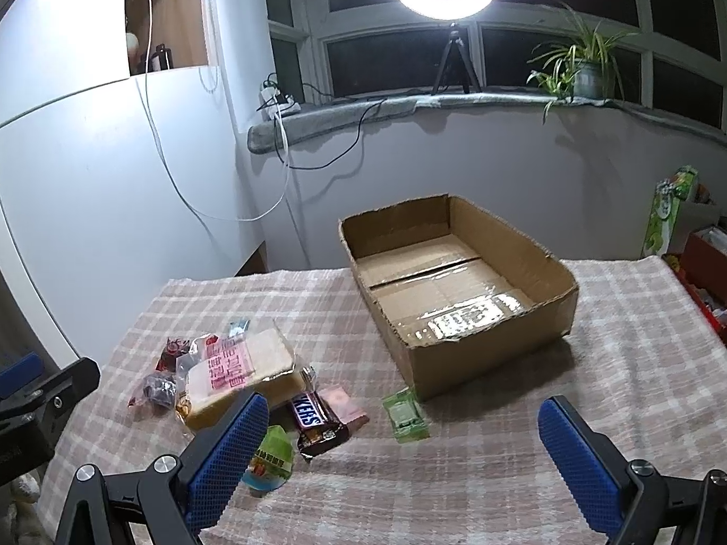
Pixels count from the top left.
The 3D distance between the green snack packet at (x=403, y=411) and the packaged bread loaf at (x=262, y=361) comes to 120 millimetres.
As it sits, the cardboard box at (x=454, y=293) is 63 millimetres tall.
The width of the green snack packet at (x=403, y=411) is 25 millimetres.
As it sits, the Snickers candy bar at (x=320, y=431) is 16 millimetres tall.
